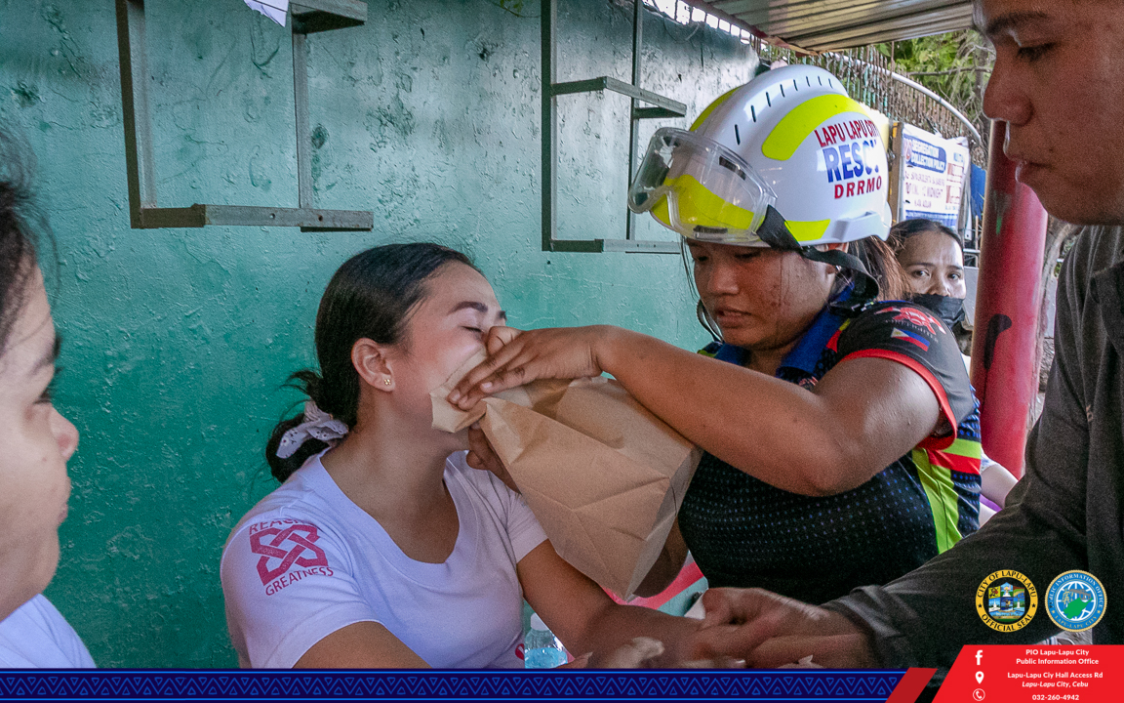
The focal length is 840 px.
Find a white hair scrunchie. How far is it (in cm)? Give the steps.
Location: (311, 431)
Endpoints: (278, 446), (338, 420)
Apparent span = √((338 − 278)² + (446 − 420)²) = 65 px
Real span ≈ 7.9 cm
Depth = focal length × real span ÷ apparent span = 840 × 7.9 ÷ 65 = 102.1 cm
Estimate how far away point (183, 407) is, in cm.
103.5
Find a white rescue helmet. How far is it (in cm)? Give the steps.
Location: (770, 167)
Endpoints: (633, 183), (885, 155)
Apparent span = √((885 − 633)² + (183 − 155)²) = 254 px
Real span ≈ 28.9 cm
Depth = focal length × real span ÷ apparent span = 840 × 28.9 ÷ 254 = 95.6 cm
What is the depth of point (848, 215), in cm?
96.9
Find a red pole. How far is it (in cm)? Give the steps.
Location: (1006, 308)
Endpoints: (1006, 125), (1006, 466)
Apparent span = 466 − 125 = 341 px
Real span ≈ 69.9 cm
Depth = focal length × real span ÷ apparent span = 840 × 69.9 ÷ 341 = 172.2 cm
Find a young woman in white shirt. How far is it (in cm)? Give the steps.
Location: (404, 501)
Endpoints: (349, 261), (441, 666)
Apparent span = √((441 − 349)² + (666 − 261)²) = 415 px
Real span ≈ 48.9 cm
Depth = focal length × real span ÷ apparent span = 840 × 48.9 ÷ 415 = 99.0 cm
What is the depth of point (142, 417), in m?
0.99
